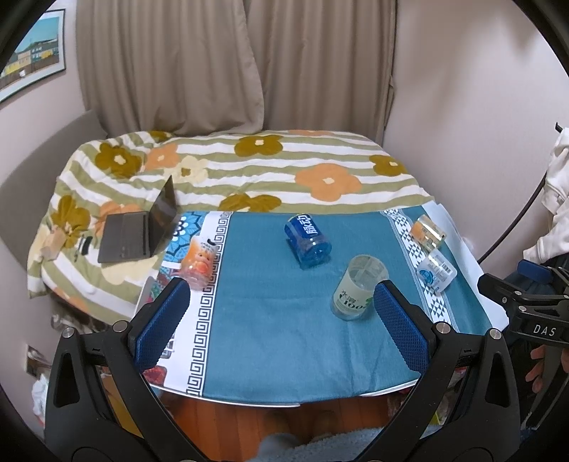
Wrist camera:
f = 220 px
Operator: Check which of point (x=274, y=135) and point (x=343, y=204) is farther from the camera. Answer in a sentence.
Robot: Point (x=274, y=135) is more distant.
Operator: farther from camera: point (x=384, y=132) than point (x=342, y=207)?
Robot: Yep.
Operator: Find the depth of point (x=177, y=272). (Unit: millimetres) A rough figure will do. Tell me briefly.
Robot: Depth: 396 mm.
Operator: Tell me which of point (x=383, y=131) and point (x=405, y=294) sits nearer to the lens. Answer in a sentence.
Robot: Point (x=405, y=294) is nearer.
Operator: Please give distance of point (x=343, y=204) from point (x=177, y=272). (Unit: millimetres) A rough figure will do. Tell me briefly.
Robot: Roughly 657 mm.
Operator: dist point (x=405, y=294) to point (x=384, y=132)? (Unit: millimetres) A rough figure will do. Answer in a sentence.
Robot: My estimate is 1420 mm.
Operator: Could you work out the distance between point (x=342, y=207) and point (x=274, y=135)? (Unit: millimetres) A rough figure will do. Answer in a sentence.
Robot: My estimate is 661 mm.
